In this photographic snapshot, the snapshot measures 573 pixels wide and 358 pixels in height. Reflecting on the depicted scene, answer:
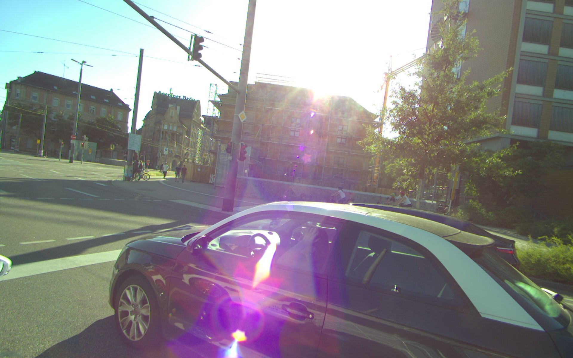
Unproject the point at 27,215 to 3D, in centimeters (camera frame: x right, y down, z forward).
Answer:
(-634, 68, 718)

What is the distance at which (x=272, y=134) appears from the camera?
3740 centimetres

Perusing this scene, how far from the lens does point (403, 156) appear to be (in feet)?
30.0

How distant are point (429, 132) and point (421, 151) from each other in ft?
2.80

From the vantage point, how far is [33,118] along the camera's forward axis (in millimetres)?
61588

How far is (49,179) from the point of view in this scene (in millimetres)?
17745

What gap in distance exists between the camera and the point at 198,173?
34499 millimetres

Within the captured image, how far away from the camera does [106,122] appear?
2867 inches

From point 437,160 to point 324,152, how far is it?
29.7 metres

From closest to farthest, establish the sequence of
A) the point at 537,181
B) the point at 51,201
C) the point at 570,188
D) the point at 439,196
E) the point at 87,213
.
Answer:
the point at 87,213 < the point at 51,201 < the point at 537,181 < the point at 570,188 < the point at 439,196

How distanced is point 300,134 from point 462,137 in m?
28.0

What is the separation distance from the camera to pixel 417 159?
8.84 m

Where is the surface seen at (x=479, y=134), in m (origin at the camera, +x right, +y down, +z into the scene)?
(6.20, -1.62, 9.52)

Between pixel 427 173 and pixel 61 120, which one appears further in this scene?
pixel 61 120

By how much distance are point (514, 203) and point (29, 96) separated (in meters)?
94.9

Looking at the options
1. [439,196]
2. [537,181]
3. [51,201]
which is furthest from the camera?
[439,196]

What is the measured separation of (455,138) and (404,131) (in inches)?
56.6

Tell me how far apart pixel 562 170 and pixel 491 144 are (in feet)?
18.0

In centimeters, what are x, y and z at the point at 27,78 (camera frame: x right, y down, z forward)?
(-6318, -2538, 7146)

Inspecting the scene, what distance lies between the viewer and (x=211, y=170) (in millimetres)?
34408

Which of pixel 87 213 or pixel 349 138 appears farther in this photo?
pixel 349 138

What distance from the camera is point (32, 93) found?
231 ft

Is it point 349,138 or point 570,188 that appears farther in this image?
point 349,138
